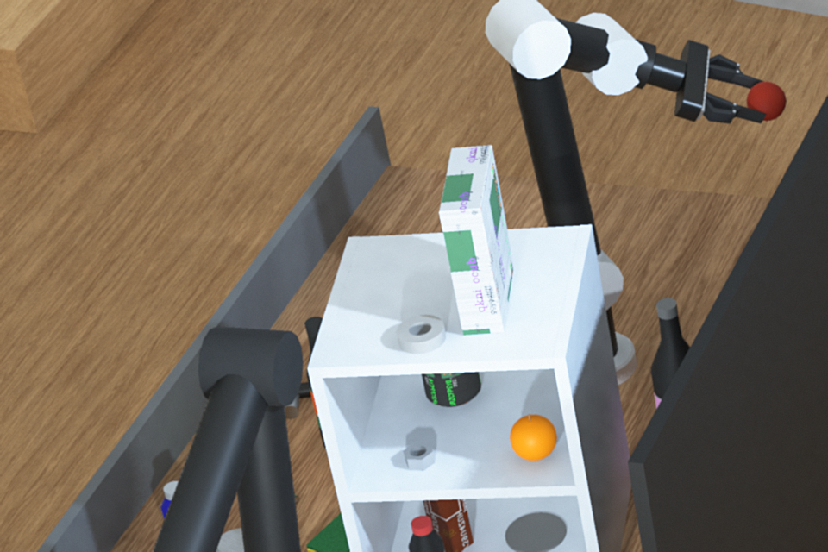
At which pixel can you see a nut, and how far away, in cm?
[419, 456], 435.5 cm

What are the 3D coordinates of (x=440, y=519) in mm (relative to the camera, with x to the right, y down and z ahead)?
(39, 358, 4514)

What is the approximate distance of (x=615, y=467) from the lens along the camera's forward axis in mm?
4503

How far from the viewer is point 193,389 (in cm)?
491.8

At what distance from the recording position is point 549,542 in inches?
178.19

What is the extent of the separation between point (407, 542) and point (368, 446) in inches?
8.93

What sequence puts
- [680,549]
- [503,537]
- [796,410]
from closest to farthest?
[680,549]
[796,410]
[503,537]

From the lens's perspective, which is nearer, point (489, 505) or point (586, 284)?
point (586, 284)

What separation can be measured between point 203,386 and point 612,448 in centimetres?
68.5

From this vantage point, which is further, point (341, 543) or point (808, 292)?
point (341, 543)

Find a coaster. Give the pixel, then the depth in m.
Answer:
(536,532), 4.550 m

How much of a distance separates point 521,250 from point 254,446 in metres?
0.510

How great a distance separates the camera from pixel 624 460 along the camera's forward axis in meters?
4.581

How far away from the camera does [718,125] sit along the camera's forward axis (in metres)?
6.654

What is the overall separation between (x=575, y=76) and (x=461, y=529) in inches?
100.42

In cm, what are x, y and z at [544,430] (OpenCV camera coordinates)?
(18.3, 21.7, 430.2)

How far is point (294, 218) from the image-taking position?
519.8 centimetres

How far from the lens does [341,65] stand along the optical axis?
715.0 centimetres

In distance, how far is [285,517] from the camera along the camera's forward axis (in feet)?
13.776
